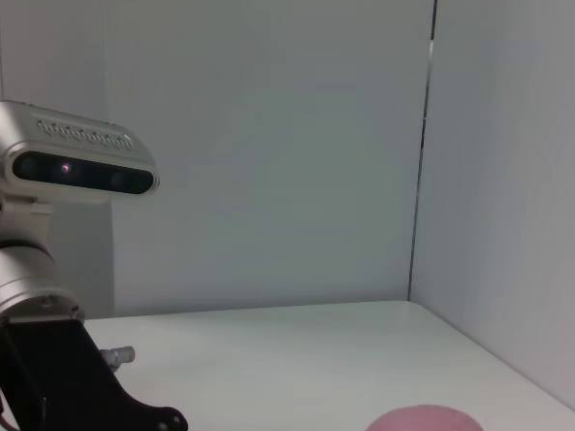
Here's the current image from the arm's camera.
Operator: Pixel column 318, row 2 and pixel column 261, row 394: which of them is farther from the lens? Use a full sentence.
Robot: Checking pixel column 318, row 2 against pixel column 261, row 394, the farther from the camera turns out to be pixel column 318, row 2.
Operator: Answer this for the image: pixel column 379, row 351 closer to the camera than pixel column 48, row 428? Reply YES or NO.
Robot: NO
Operator: Pixel column 254, row 83: more than 20 inches from the lens or not? Reply YES or NO.
Robot: YES
